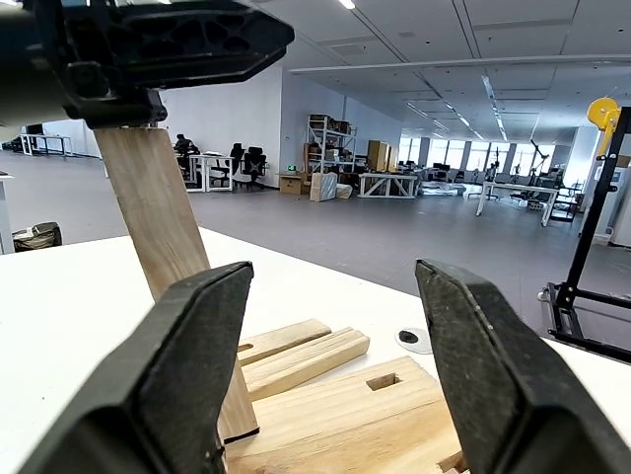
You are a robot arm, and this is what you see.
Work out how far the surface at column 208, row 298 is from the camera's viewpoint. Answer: 7.2cm
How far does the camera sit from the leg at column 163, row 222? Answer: 14.0cm
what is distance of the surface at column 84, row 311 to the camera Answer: 40.2cm
